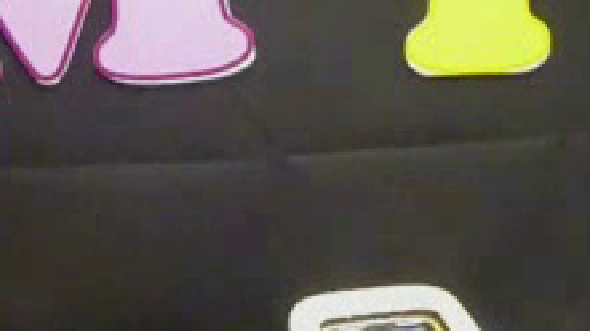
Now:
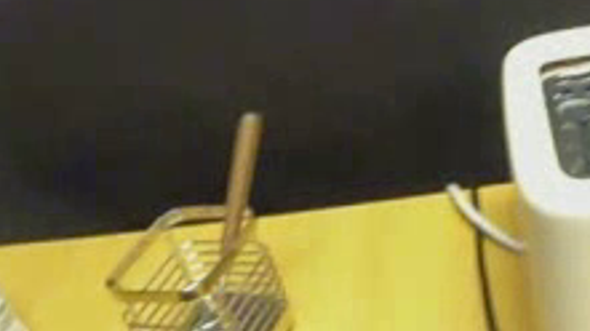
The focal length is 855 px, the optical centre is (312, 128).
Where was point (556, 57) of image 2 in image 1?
[335, 315]
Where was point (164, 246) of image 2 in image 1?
out of view
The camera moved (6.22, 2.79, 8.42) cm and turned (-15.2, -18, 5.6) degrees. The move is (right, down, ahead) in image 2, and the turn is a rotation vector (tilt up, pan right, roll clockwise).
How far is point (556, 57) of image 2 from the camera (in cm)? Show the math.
Match in image 1: (335, 315)
Lens distortion: too large to triangulate
Estimated depth ≈ 53.0 cm
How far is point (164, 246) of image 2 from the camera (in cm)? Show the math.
Match in image 1: out of view, so can't triangulate
Estimated depth ≈ 59.9 cm
